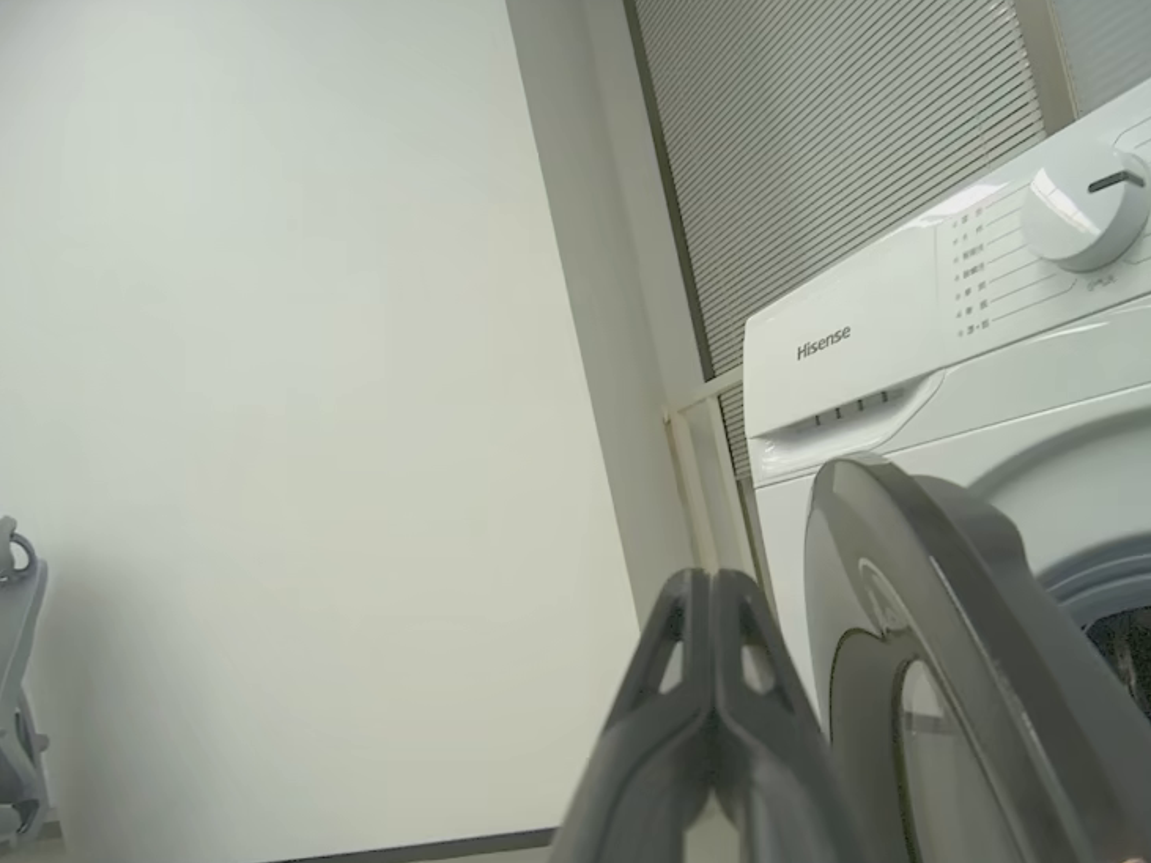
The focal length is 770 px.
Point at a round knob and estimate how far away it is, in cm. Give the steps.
Location: (1091, 181)
Edge pixels: (1073, 269), (1098, 146)
Span in pixels = √((1098 - 1073)² + (269 - 146)²) = 126 px
Real span ≈ 5.4 cm
Distance = focal length × real span / span in pixels = 770 × 5.4 / 126 = 33.0 cm
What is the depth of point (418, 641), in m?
1.78
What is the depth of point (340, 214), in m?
1.68
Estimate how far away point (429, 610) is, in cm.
176.2
